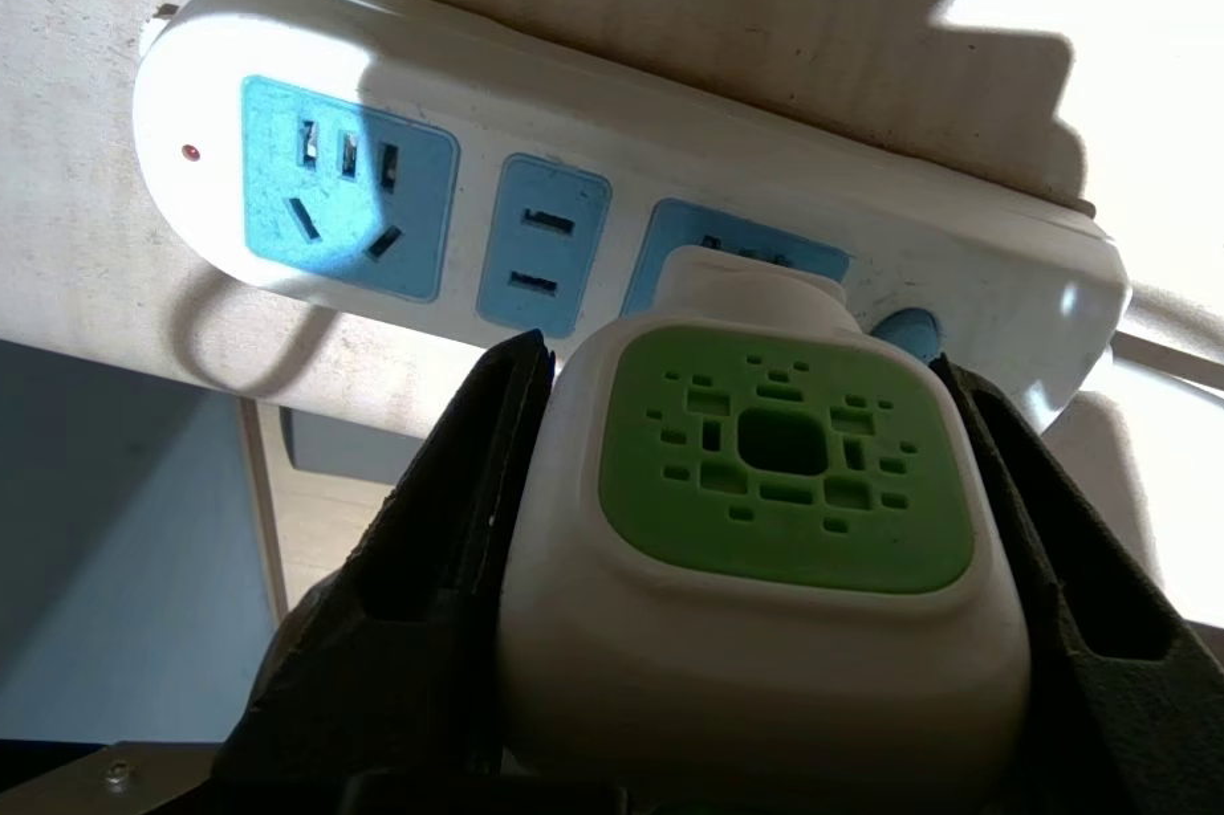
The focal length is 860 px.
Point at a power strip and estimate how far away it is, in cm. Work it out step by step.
Pixel: (444, 178)
Opposite edges: (137, 77), (1082, 379)
Size in pixels = sqrt((1082 - 137)^2 + (379 - 77)^2) = 992 px
Actual size: about 18.0 cm
Distance = focal length * actual size / size in pixels = 860 * 18.0 / 992 = 15.6 cm
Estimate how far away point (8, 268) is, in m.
0.193
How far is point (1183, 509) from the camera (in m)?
0.222
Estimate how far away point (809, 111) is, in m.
0.161
